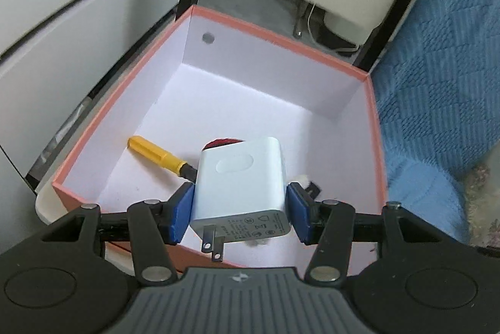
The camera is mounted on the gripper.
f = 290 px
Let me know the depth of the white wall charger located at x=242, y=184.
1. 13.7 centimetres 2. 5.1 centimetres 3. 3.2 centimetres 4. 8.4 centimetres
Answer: 1. 13.7 centimetres
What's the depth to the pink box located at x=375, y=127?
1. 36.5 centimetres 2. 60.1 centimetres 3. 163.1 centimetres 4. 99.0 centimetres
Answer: 1. 36.5 centimetres
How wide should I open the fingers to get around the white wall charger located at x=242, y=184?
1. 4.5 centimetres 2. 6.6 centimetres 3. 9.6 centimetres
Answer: 1. 4.5 centimetres
